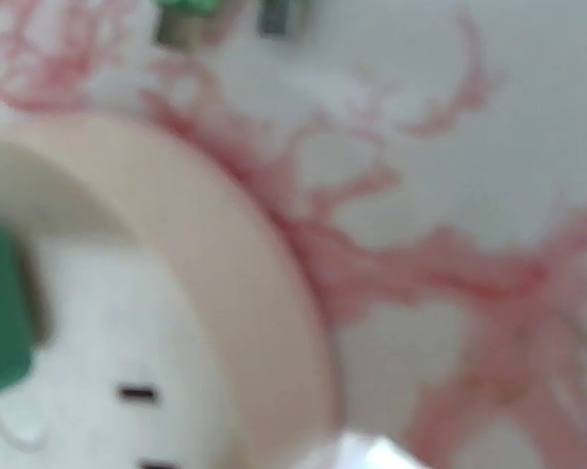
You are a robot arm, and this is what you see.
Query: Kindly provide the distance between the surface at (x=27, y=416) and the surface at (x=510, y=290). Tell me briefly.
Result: Around 8.0 centimetres, point to point.
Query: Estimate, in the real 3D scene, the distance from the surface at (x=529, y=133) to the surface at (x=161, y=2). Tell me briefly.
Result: approx 6.1 centimetres
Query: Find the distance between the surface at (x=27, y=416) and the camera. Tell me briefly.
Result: 10.4 centimetres, roughly.
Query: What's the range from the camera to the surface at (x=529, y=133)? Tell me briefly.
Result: Estimated at 8.6 centimetres.
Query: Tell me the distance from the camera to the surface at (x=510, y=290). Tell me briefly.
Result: Around 9.2 centimetres.
